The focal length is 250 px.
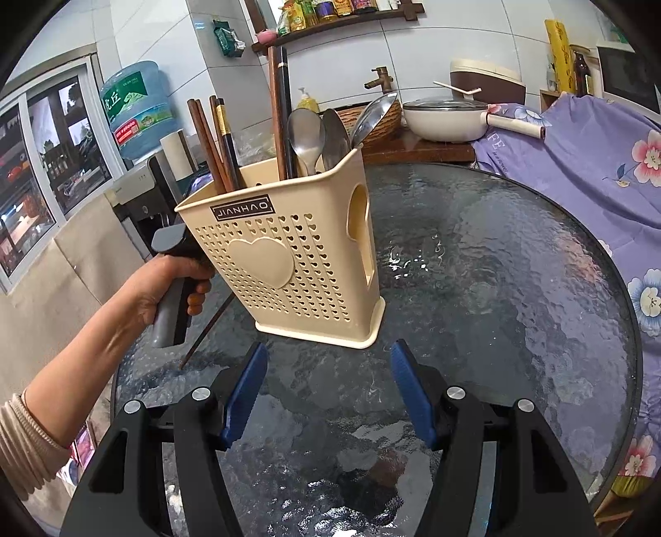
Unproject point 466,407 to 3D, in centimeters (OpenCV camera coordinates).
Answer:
(4.4, 4.2, 6.6)

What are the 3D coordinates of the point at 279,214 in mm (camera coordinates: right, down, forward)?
(-29, -37, 141)

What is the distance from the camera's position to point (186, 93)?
0.662 metres

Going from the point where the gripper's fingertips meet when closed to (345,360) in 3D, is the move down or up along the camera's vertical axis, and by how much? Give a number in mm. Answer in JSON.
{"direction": "down", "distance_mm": 35}

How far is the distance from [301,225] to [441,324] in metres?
0.157

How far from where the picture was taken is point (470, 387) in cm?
16.3

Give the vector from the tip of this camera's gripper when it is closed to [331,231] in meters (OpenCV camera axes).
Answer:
(-0.001, -0.063, 0.009)

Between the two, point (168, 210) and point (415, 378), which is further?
point (168, 210)

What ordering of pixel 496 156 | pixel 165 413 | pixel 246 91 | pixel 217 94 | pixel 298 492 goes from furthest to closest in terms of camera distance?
pixel 246 91 > pixel 217 94 > pixel 496 156 > pixel 298 492 > pixel 165 413

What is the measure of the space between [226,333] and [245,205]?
0.187 m

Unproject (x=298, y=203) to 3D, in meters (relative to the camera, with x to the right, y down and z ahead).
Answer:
(-0.017, -0.040, 0.131)

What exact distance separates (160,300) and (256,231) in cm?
15.3

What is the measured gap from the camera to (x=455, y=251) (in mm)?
284

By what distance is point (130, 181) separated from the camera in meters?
0.658

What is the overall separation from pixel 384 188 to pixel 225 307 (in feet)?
1.177

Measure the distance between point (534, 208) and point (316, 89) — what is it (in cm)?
104.7

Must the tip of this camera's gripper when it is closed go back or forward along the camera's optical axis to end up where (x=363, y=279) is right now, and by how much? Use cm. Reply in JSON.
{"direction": "forward", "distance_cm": 4.9}

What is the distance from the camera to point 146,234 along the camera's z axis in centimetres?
86.0

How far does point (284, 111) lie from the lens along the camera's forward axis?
0.536 feet

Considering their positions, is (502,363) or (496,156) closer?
(502,363)

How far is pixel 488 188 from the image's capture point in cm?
38.4

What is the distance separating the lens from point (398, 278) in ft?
0.904

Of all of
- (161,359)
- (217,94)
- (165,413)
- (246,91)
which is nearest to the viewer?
(165,413)

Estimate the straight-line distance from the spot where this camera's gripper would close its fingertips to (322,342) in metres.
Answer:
0.106

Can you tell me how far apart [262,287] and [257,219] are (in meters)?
0.071

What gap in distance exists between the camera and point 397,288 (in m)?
0.265
